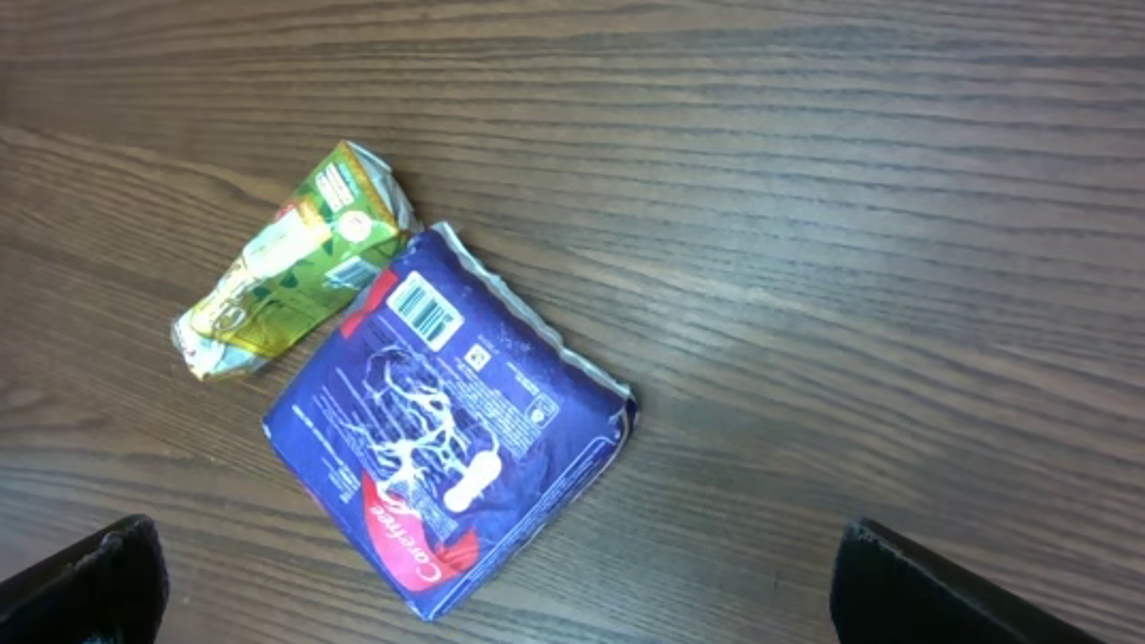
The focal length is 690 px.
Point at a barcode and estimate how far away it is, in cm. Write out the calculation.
Position in the image: (418, 303)
Edges: (401, 286), (451, 335)
Span in pixels = √((451 − 401)² + (335 − 286)²) = 70 px
Real span ≈ 3.0 cm
Depth = focal length × real span / span in pixels = 690 × 3.0 / 70 = 29.6 cm
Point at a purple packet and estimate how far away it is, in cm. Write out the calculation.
Position in the image: (446, 423)
Edges: (339, 328), (544, 521)
Span in pixels = √((544 − 339)² + (521 − 328)²) = 282 px
Real span ≈ 11.9 cm
Depth = focal length × real span / span in pixels = 690 × 11.9 / 282 = 29.1 cm
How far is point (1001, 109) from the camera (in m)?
0.278
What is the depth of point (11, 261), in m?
0.451
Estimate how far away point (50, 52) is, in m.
0.448
